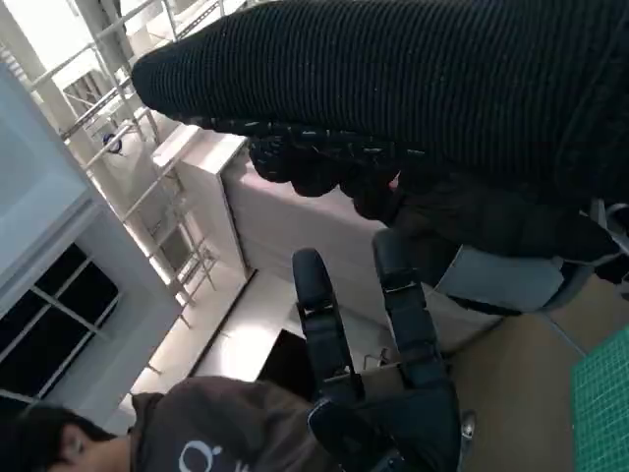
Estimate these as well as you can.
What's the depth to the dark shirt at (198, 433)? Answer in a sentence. The camera is separated from the dark shirt at (198, 433) by 54.1 cm.
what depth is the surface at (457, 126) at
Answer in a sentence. The z-distance from the camera to the surface at (457, 126) is 6.0 cm.
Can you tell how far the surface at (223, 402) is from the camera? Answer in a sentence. The surface at (223, 402) lies at roughly 56.2 cm from the camera.
